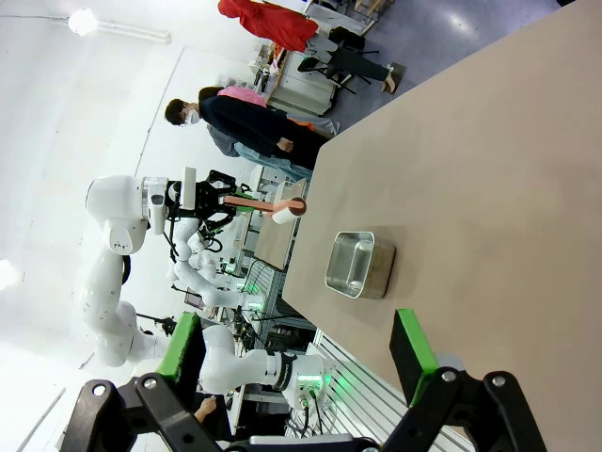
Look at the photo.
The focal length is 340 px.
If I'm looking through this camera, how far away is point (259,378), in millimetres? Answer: 972 millimetres.
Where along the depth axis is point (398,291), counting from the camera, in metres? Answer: 0.576 metres.
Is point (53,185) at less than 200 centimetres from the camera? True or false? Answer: False.
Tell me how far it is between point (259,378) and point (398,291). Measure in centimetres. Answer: 60.3 centimetres.
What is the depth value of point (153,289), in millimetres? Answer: 3847 millimetres.
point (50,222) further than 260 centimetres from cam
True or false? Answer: True.
